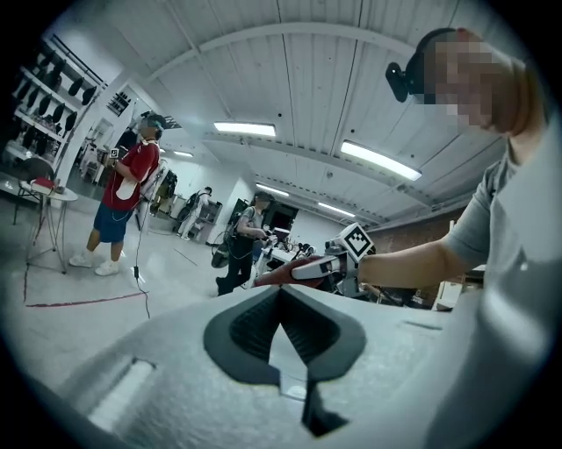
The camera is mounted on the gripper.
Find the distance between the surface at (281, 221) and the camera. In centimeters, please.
About 454.6 centimeters.

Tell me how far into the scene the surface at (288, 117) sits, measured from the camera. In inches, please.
About 72.2 inches.

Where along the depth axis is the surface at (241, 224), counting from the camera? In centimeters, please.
About 142.4 centimeters.

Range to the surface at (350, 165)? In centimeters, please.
About 228.6 centimeters.

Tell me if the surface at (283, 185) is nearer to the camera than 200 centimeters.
Nope.

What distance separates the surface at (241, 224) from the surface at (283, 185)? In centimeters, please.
About 338.9 centimeters.

